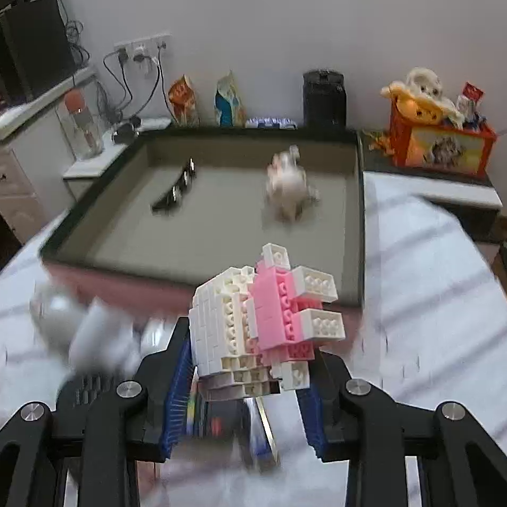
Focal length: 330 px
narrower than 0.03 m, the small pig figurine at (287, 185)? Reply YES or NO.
NO
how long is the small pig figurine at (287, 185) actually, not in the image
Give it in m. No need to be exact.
0.07 m
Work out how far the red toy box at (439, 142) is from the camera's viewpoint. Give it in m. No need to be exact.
0.81 m
